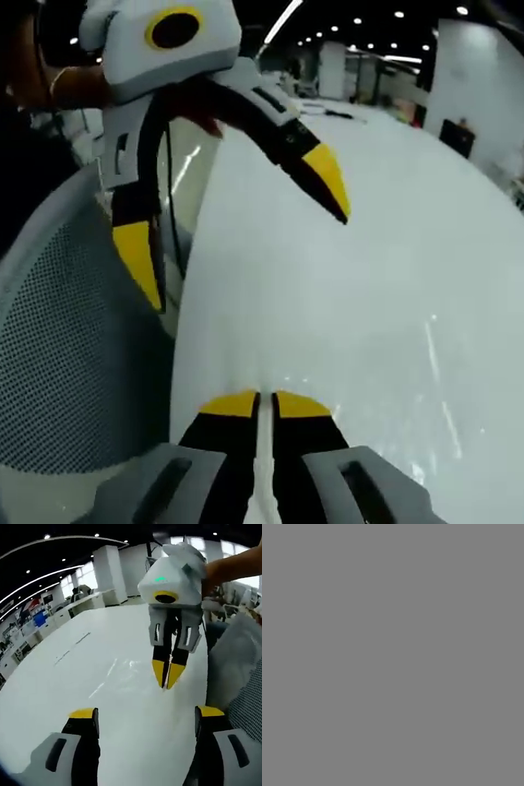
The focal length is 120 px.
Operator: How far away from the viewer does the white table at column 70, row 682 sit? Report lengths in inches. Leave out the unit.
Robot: 13.2
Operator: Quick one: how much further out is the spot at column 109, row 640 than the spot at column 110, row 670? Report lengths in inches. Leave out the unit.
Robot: 6.8
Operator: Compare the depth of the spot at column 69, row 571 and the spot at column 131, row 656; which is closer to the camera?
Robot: spot at column 131, row 656
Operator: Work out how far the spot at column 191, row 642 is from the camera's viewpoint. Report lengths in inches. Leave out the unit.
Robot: 7.4
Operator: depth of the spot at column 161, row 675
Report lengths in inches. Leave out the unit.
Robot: 9.2
